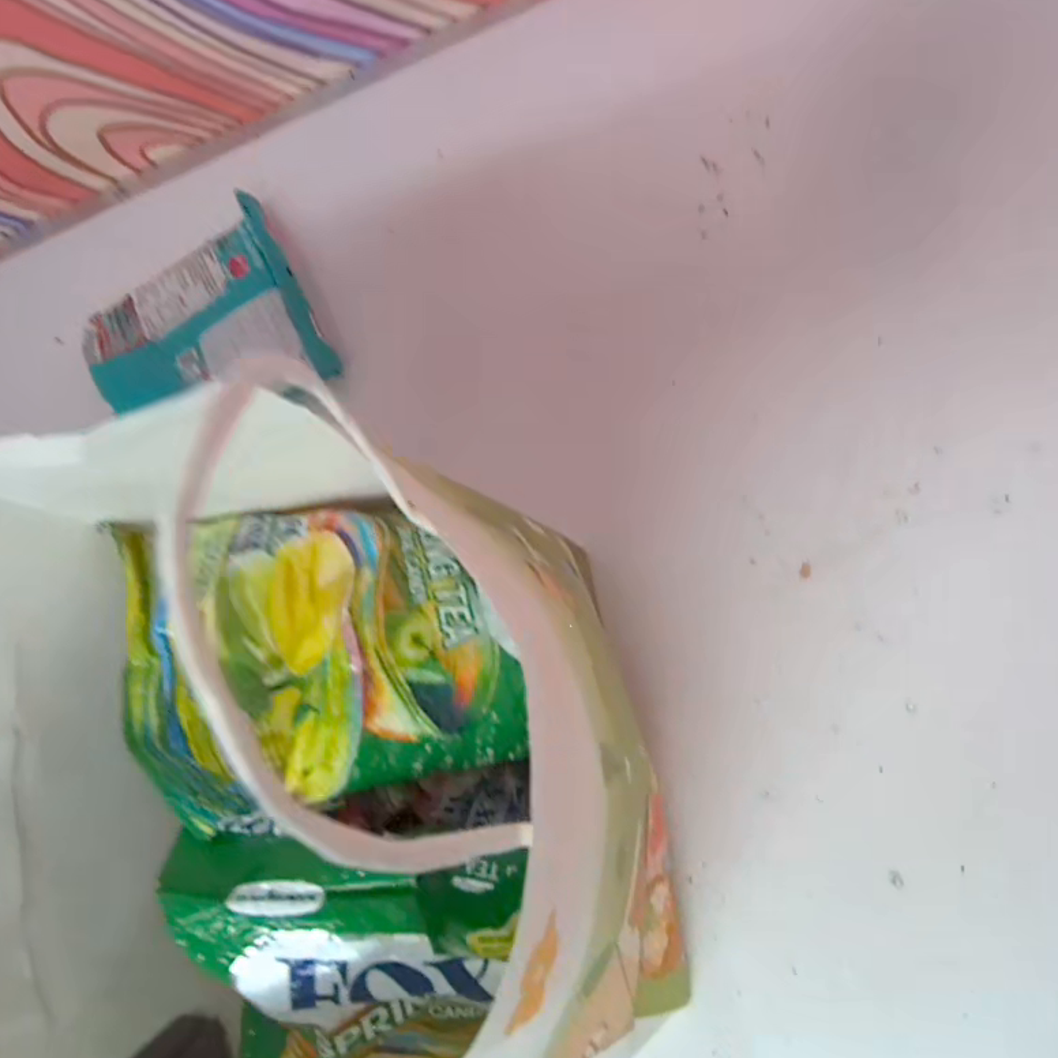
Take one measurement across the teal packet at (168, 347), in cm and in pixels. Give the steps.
Real size ~ 13.2 cm
Edges: (95, 387), (296, 280)
Apparent size = sqrt((296 - 95)**2 + (387 - 280)**2) = 228 px
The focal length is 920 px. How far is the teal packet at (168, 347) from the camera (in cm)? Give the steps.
Distance from the camera = focal length * real size / apparent size = 920 * 13.2 / 228 = 53.3 cm
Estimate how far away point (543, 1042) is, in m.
0.218
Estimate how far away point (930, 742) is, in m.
0.417
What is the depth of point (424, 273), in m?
0.558
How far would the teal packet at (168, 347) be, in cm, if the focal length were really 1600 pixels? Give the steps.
Distance from the camera = focal length * real size / apparent size = 1600 * 13.2 / 228 = 92.6 cm
